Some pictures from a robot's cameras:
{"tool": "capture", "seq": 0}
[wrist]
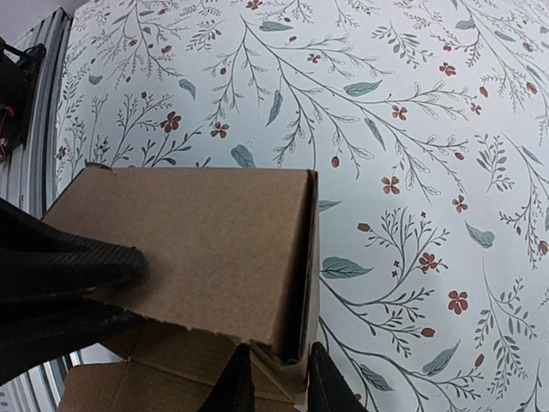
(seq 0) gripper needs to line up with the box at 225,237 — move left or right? left
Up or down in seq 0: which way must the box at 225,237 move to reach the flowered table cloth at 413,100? up
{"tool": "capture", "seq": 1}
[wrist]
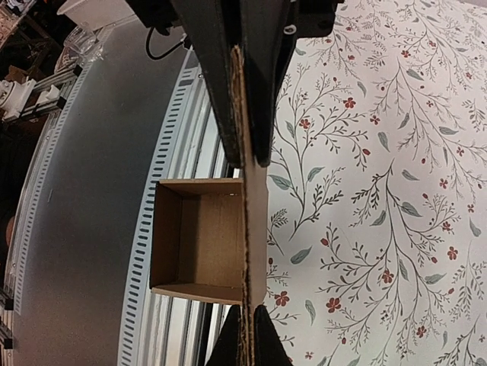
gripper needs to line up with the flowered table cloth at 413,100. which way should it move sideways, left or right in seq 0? right
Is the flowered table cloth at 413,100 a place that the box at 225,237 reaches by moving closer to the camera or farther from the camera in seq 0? farther
